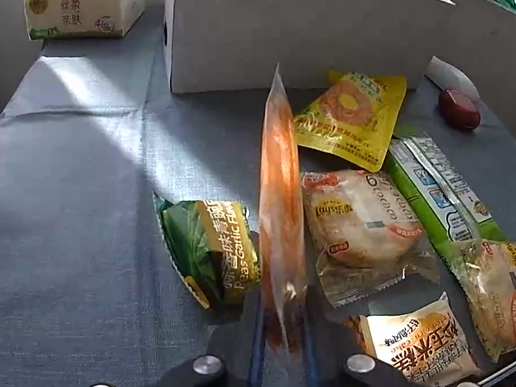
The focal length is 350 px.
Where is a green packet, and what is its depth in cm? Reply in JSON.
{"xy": [207, 236], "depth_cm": 16.3}
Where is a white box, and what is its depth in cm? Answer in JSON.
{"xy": [252, 3], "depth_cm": 24.5}
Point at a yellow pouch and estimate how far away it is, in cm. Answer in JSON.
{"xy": [351, 122], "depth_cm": 26.0}
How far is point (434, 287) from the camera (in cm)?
21.3
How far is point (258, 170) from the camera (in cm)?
24.9
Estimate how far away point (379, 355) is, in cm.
16.3
